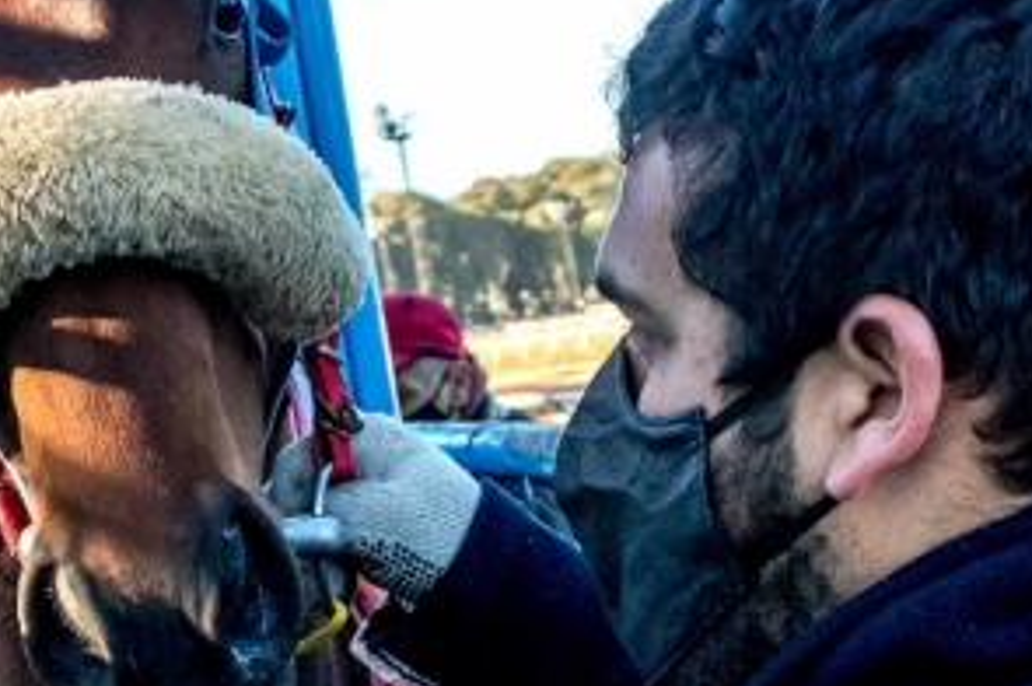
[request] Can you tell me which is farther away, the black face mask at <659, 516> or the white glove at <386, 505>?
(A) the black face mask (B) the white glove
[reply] (B)
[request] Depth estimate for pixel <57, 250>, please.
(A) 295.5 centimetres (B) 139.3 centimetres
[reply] (B)
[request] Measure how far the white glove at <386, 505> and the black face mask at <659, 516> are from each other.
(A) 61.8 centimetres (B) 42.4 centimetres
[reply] (B)
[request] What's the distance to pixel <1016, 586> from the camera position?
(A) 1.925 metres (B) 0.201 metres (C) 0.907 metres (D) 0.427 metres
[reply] (C)
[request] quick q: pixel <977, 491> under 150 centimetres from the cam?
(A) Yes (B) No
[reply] (A)
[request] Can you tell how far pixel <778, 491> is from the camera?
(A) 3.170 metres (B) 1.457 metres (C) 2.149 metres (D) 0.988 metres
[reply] (D)
